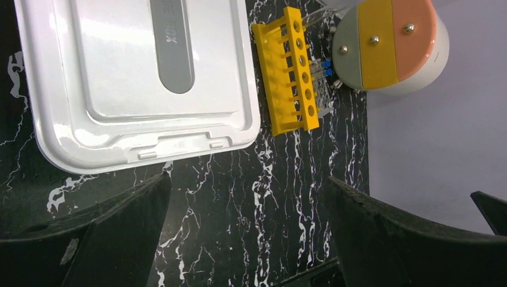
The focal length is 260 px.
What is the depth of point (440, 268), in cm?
5.7
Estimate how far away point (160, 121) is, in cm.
22.9
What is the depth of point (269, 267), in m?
0.53
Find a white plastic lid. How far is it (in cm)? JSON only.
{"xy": [141, 77], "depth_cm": 21.6}
